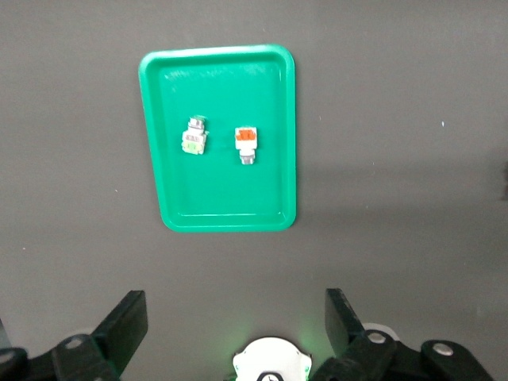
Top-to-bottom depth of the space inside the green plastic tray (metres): 0.03 m
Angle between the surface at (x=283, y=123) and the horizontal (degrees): 57°
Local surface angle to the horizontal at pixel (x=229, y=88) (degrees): 1°
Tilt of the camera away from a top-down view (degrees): 19°
